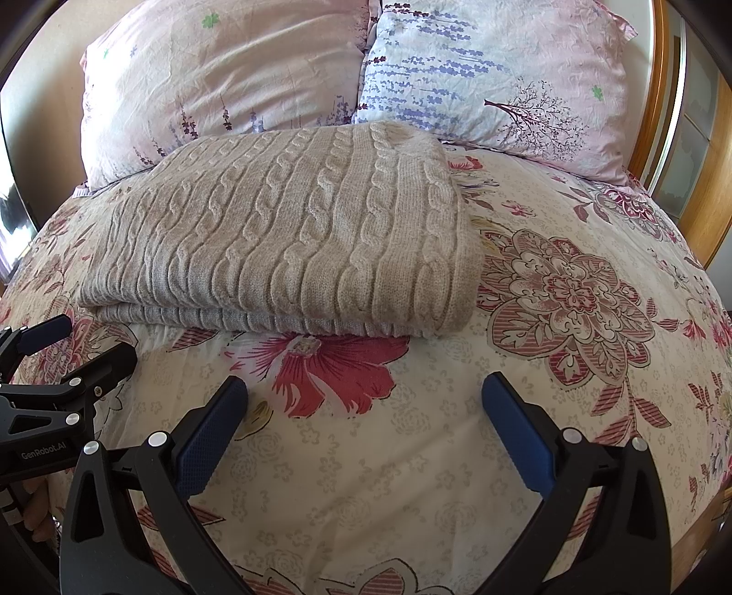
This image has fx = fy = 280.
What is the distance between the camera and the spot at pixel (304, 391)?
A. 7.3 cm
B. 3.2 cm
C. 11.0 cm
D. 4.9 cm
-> C. 11.0 cm
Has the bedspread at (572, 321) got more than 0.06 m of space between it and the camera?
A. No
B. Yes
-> B. Yes
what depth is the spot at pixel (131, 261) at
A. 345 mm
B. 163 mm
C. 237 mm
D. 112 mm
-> D. 112 mm
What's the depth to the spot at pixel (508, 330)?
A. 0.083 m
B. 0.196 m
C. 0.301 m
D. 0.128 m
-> D. 0.128 m
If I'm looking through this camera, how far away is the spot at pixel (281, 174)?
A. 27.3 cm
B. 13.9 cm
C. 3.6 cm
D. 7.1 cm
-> B. 13.9 cm
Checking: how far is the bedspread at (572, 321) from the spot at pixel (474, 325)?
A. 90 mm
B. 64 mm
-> B. 64 mm
